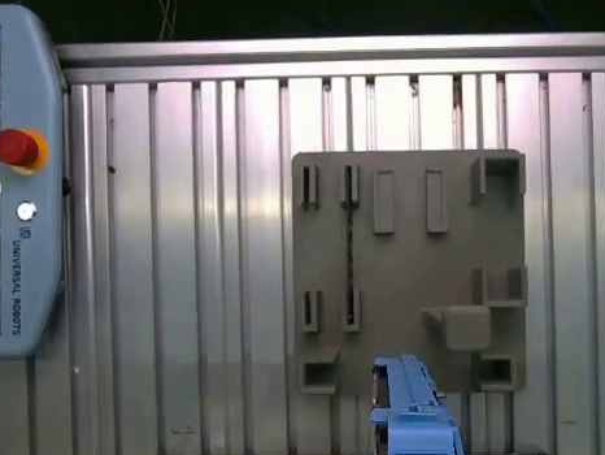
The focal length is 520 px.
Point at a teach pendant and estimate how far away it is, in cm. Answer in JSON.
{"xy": [8, 178], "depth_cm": 42.9}
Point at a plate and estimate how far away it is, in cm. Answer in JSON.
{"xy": [410, 242], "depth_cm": 46.1}
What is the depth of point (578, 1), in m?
1.294
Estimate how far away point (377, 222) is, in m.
0.450
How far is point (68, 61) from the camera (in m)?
0.469
